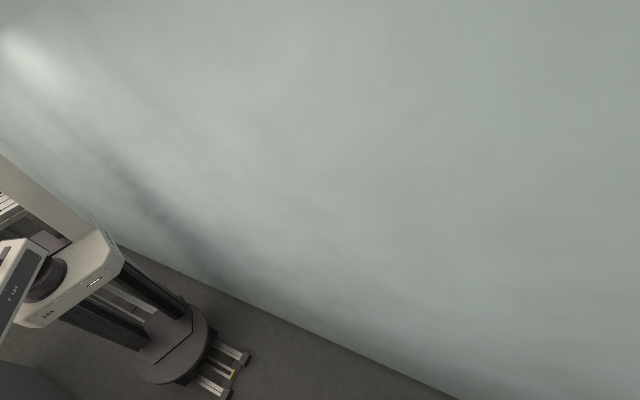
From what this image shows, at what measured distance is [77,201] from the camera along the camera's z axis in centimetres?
200.0

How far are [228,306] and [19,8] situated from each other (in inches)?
73.34

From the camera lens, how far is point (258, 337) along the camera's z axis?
6.690ft

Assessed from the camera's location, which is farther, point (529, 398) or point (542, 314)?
point (529, 398)

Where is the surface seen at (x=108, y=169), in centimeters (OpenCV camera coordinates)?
(-81.0, -11.7, 126.2)

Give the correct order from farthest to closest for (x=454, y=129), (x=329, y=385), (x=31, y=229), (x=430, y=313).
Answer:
(x=31, y=229) → (x=329, y=385) → (x=430, y=313) → (x=454, y=129)

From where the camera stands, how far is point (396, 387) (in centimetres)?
178.4

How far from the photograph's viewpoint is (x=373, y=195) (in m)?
0.661

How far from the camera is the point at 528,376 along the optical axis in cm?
105.5

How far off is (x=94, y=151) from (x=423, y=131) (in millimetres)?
1178

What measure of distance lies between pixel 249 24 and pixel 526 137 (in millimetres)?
407

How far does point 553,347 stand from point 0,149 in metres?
1.573

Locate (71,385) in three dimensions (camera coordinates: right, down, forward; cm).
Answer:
(-151.7, 113.3, 201.1)

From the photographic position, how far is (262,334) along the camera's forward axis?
2047mm

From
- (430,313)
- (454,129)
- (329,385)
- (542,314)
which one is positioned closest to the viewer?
(454,129)

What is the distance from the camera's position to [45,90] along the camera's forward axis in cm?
94.8

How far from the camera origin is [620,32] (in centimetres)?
30.3

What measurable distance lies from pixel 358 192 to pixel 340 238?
230 mm

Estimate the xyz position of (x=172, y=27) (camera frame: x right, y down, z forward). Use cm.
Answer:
(-24.2, -28.3, 54.1)

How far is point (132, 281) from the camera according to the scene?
4.989 ft

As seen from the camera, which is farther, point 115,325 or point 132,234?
point 132,234

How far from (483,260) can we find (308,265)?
0.603 meters
